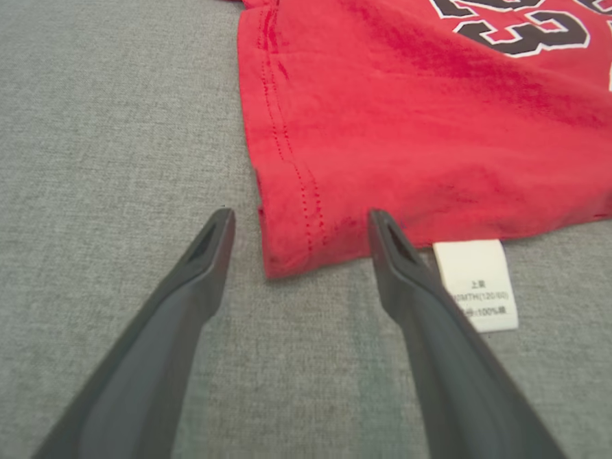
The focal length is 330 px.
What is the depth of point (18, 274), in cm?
11.0
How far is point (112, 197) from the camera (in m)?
0.129
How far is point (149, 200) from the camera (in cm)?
13.0
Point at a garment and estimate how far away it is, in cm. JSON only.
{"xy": [490, 101], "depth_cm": 17.4}
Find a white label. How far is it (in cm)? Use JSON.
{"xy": [472, 261], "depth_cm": 12.3}
